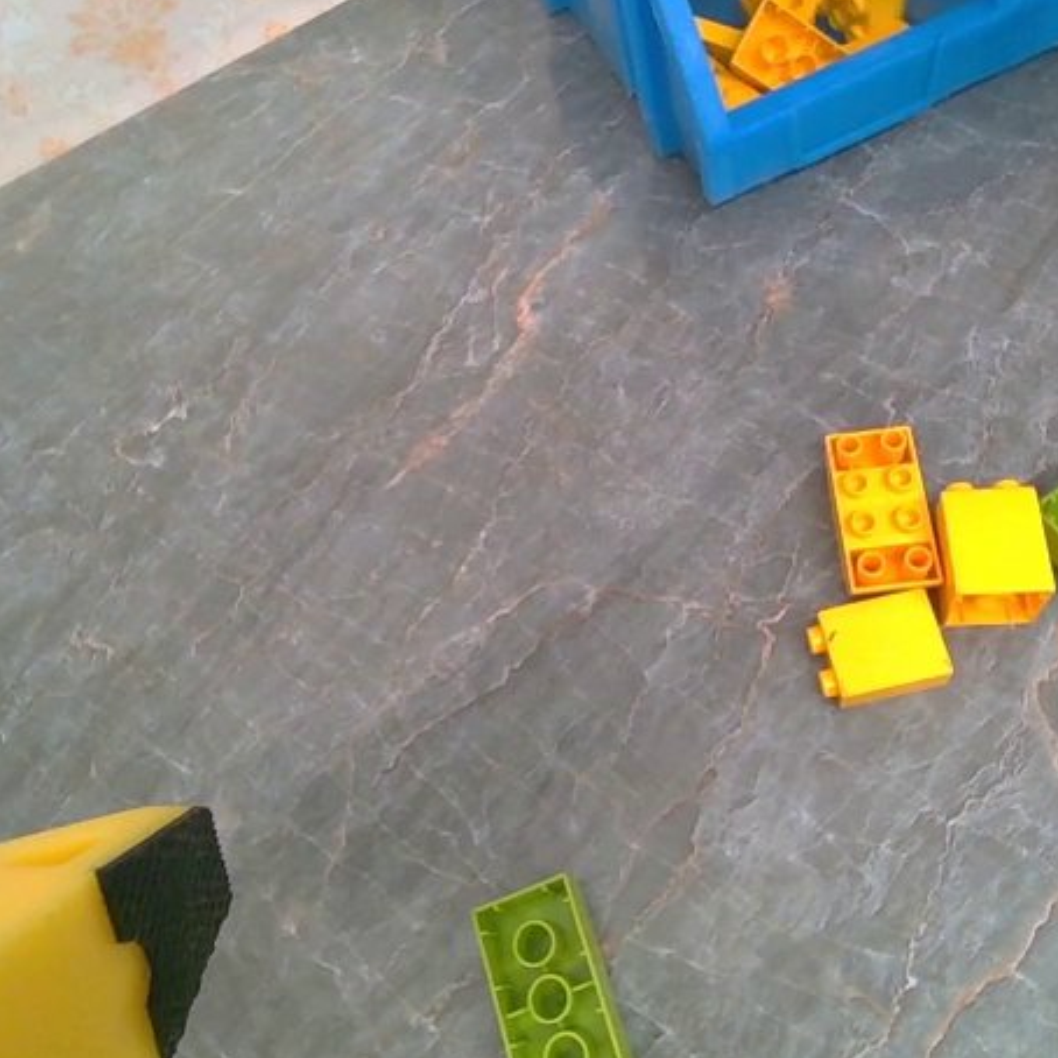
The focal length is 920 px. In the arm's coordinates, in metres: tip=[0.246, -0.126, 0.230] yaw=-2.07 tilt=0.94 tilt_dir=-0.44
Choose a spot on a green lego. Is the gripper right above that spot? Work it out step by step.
Green lego: at (546, 977)
Where the gripper would land: (741, 947)
Offset right in the picture ≈ -0.058 m
Offset up in the picture ≈ -0.009 m
Picture right, in the arm's axes = (cos(yaw), sin(yaw)) = (cos(-2.07), sin(-2.07)) = (-0.479, -0.878)
Picture up, in the arm's axes = (-sin(yaw), cos(yaw)) = (0.878, -0.479)
Move = offset right × picture right + offset up × picture up = -0.058 × (-0.479, -0.878) + (-0.009) × (0.878, -0.479) = (0.020, 0.055) m
New position = tip + move = (0.246, -0.126) + (0.020, 0.055) = (0.266, -0.071) m
Length of the move = √(0.020² + 0.055²) = 0.059 m
Lined up (within 0.02 m)? 0.059 ≥ 0.02, so no
